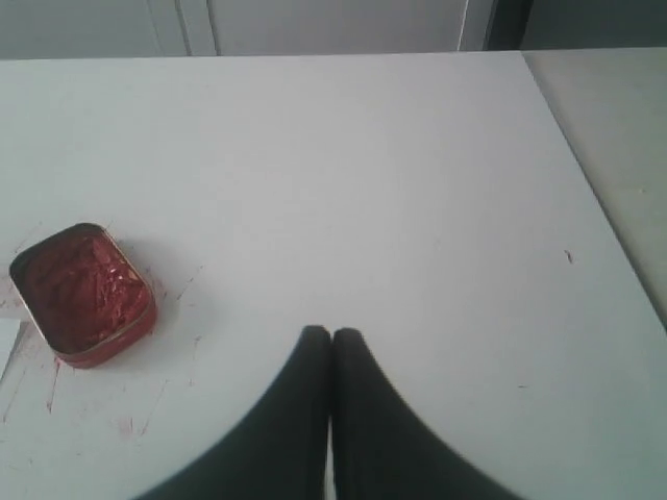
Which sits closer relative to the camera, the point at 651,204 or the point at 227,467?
the point at 227,467

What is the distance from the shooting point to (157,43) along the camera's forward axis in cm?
77.2

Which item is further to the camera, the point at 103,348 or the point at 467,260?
the point at 467,260

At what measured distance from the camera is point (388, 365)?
0.396 meters

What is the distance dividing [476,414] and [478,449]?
0.024m

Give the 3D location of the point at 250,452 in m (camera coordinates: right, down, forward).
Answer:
(-0.011, 0.029, 0.067)

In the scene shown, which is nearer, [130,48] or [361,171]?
[361,171]

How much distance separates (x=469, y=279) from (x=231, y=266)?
8.27 inches

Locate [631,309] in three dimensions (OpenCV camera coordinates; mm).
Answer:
(243, 67, 422)

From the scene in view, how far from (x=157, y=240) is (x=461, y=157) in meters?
0.321

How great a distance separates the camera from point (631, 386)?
379mm

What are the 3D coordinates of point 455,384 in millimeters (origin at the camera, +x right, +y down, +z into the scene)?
(92, 117, 384)

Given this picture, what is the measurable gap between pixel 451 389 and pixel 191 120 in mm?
420

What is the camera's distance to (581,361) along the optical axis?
394 mm

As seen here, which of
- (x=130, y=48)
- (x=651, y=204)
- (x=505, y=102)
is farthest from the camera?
(x=130, y=48)

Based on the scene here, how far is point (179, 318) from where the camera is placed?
0.428 m

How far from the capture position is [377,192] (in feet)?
1.704

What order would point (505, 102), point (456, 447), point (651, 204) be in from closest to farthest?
1. point (456, 447)
2. point (651, 204)
3. point (505, 102)

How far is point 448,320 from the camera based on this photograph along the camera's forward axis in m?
0.420

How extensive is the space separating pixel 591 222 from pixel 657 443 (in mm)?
204

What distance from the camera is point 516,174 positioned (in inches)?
20.91

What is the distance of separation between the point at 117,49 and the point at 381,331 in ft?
2.015

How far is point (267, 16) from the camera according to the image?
740mm
